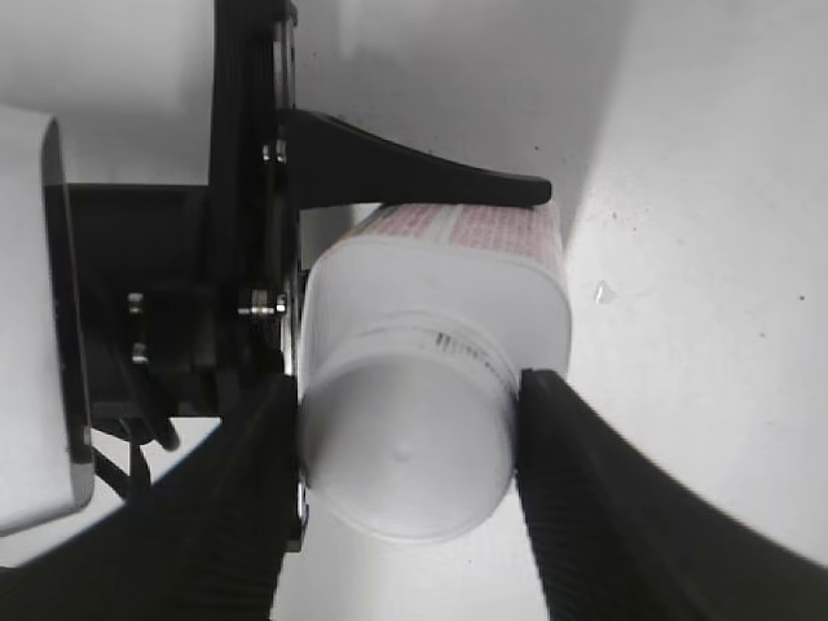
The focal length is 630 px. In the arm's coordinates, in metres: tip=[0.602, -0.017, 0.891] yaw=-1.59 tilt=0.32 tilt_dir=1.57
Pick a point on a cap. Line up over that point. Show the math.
Cap: at (404, 446)
Going straight down, the gripper lands at: (411, 419)
Offset right in the image ≈ 0.003 m
Offset up in the image ≈ 0.004 m
Image right, in the arm's axes = (cos(yaw), sin(yaw)) = (cos(-1.59), sin(-1.59)) = (-0.019, -1.000)
Image up, in the arm's axes = (-sin(yaw), cos(yaw)) = (1.000, -0.019)
Move = offset right * image right + offset up * image up = 0.003 * (-0.019, -1.000) + 0.004 * (1.000, -0.019) = (0.004, -0.003) m
New position = tip + move = (0.602, -0.017) + (0.004, -0.003) = (0.606, -0.020) m
Length of the move = sqrt(0.004^2 + (-0.003)^2) = 0.005 m
Lined up before the move (within 0.02 m)? 0.005 < 0.02, so yes
